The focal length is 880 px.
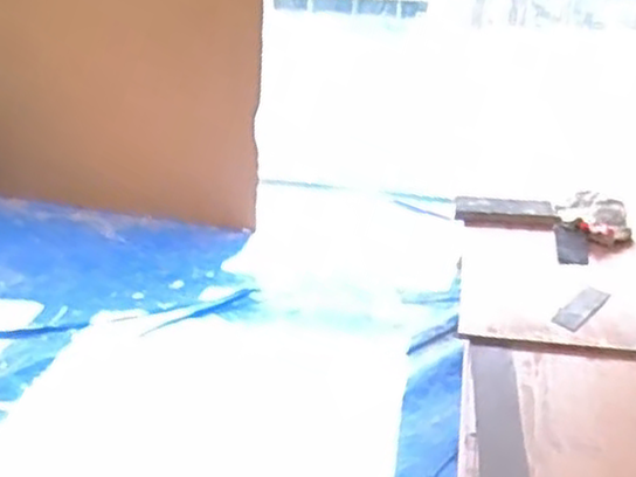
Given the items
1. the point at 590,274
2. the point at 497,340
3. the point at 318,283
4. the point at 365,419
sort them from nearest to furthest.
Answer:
the point at 497,340, the point at 590,274, the point at 365,419, the point at 318,283

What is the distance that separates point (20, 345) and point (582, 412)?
1490 millimetres

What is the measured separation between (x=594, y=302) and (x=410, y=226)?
1.34 meters

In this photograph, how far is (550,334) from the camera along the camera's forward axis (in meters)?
1.28

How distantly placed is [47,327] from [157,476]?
51.7cm

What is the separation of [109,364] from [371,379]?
63.0 centimetres

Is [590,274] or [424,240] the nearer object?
[590,274]

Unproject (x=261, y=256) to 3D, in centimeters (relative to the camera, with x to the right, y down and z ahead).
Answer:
(-15.8, 5.0, 247.0)

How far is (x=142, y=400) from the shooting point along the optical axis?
209.1cm

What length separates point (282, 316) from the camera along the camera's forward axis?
2.26 metres

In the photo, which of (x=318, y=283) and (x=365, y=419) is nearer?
(x=365, y=419)

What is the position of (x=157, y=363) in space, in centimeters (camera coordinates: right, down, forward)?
(-38.8, 30.0, 214.5)

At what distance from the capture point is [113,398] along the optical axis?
2085mm

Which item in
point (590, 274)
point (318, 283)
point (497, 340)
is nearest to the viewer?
point (497, 340)

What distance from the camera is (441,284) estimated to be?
244.2 cm

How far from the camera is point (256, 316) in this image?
2256 millimetres

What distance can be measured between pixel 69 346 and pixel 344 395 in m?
0.68

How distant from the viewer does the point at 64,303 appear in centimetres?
236.3

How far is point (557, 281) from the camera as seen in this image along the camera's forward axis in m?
1.39

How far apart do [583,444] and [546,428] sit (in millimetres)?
50

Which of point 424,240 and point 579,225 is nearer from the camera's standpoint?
point 579,225

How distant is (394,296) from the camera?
239.7cm

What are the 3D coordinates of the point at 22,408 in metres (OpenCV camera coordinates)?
(-0.678, 0.391, 2.052)
